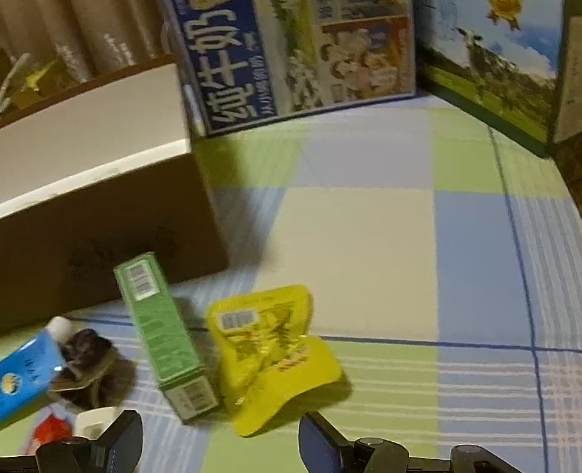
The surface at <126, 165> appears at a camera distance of 529 mm.
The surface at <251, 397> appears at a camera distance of 278 mm.
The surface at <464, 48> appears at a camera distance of 474 mm.
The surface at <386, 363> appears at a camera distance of 295 mm.
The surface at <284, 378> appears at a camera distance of 274 mm.
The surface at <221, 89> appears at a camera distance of 505 mm.
